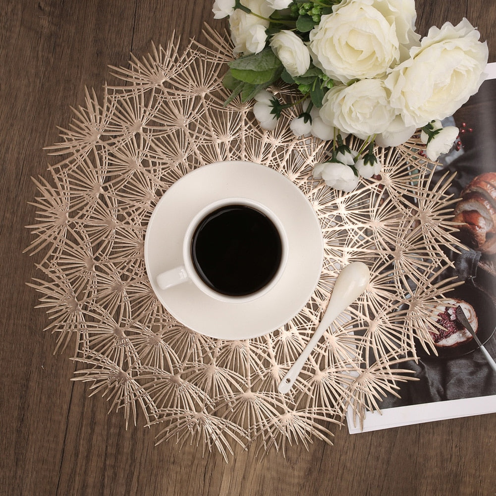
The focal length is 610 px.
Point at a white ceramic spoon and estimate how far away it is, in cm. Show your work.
Location: (335, 307)
Edge pixels: (280, 392), (363, 264)
Apparent span = sqrt((363 - 280)**2 + (392 - 264)**2) = 153 px
Real span ~ 13.3 cm
Depth = focal length * real span / apparent span = 610 * 13.3 / 153 = 53.0 cm
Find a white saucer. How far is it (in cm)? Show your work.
Location: (214, 190)
Edge pixels: (198, 168), (271, 330)
Apparent span = sqrt((271 - 198)**2 + (330 - 168)**2) = 178 px
Real span ~ 14.9 cm
Depth = focal length * real span / apparent span = 610 * 14.9 / 178 = 51.1 cm
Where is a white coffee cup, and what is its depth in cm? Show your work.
Location: (191, 263)
Edge pixels: (158, 285), (281, 223)
Apparent span = sqrt((281 - 158)**2 + (285 - 223)**2) = 138 px
Real span ~ 11.1 cm
Depth = focal length * real span / apparent span = 610 * 11.1 / 138 = 49.1 cm
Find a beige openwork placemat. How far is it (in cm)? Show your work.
Location: (186, 359)
Edge pixels: (52, 153), (406, 377)
Apparent span = sqrt((406 - 52)**2 + (377 - 153)**2) = 419 px
Real span ~ 37.4 cm
Depth = focal length * real span / apparent span = 610 * 37.4 / 419 = 54.4 cm
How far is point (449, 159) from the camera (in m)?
0.56
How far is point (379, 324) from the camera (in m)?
0.54
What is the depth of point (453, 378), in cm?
56.0
